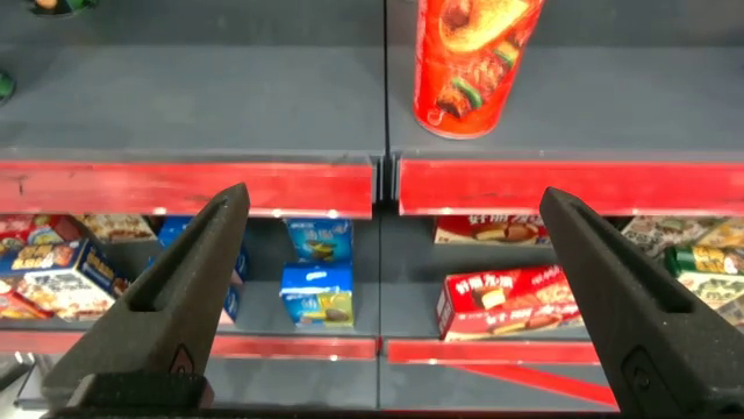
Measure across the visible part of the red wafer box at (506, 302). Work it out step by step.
Physical size ≈ 9.5 cm
Edges: (503, 270), (509, 332)
Size in pixels = √((509 − 503)² + (332 − 270)²) = 62 px
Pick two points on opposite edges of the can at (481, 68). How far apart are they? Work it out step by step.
Physical size ≈ 6.5 cm
Edges: (416, 65), (517, 70)
Size in pixels = √((517 − 416)² + (70 − 65)²) = 101 px
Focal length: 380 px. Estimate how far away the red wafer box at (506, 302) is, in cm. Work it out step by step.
Distance from the camera = focal length × physical size / size in pixels = 380 × 9.5 / 62 = 58.2 cm
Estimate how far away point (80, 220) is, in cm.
70.8
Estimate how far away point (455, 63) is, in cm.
23.6
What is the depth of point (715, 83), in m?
0.31
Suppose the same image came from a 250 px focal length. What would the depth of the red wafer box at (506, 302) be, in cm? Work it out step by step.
Distance from the camera = focal length × physical size / size in pixels = 250 × 9.5 / 62 = 38.3 cm
